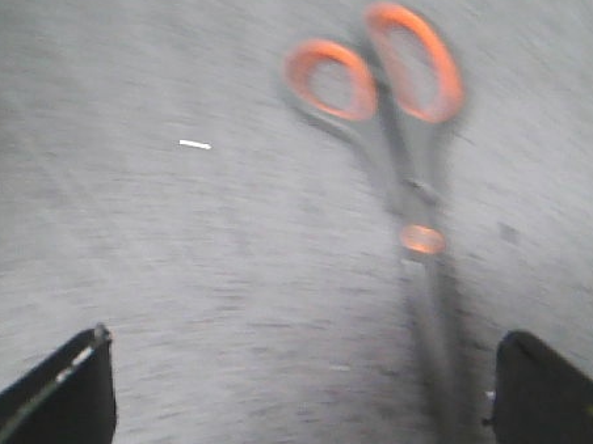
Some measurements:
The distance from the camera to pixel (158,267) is 0.262 m.
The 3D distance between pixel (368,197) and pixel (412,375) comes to 0.075 m.
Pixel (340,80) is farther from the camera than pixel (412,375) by 0.049 m.
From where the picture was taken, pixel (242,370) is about 0.246 m away.
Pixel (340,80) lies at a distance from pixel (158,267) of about 0.117 m.
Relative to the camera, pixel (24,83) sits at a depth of 0.298 m.
